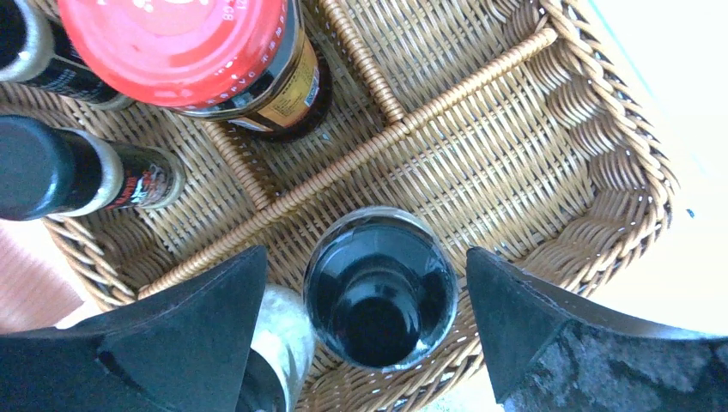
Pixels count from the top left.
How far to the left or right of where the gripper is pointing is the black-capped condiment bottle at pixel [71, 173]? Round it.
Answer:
0.12 metres to the left
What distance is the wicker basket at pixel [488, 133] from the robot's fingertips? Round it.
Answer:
~0.14 metres
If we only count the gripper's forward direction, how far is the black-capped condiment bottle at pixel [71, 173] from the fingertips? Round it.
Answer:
~0.02 metres
